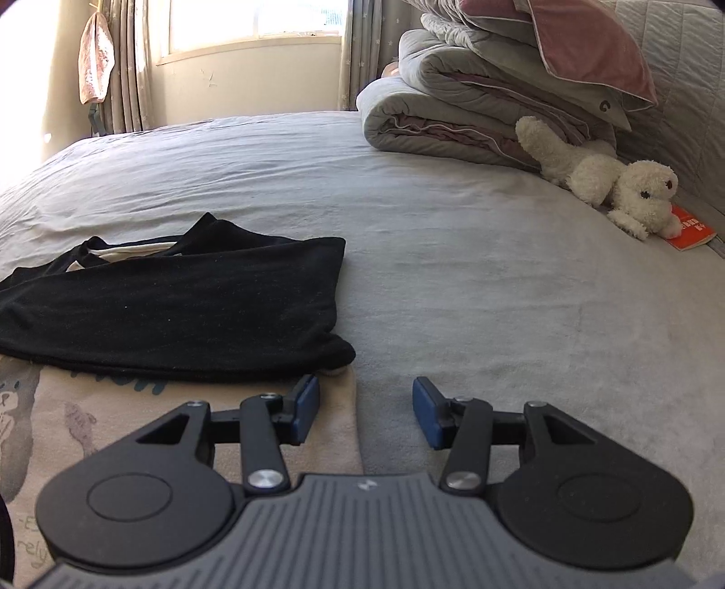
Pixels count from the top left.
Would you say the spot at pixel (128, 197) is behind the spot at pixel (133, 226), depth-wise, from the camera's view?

Yes.

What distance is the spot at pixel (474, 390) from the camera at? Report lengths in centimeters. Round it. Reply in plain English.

The distance from the camera to the spot at pixel (474, 390) is 17 cm.

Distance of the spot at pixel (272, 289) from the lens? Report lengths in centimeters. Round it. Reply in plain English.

Relative to the camera, the spot at pixel (272, 289) sits at a depth of 22 cm.

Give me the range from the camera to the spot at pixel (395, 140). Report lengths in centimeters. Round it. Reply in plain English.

The distance from the camera to the spot at pixel (395, 140) is 60 cm.

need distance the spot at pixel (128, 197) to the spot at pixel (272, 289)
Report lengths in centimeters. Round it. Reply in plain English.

The estimated distance from the spot at pixel (272, 289) to the spot at pixel (128, 197) is 39 cm.

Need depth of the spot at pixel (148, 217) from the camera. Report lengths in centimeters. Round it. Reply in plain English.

The camera is separated from the spot at pixel (148, 217) by 34 cm.

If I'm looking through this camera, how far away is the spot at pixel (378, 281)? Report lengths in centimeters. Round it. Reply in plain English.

The spot at pixel (378, 281) appears at a camera distance of 26 cm.

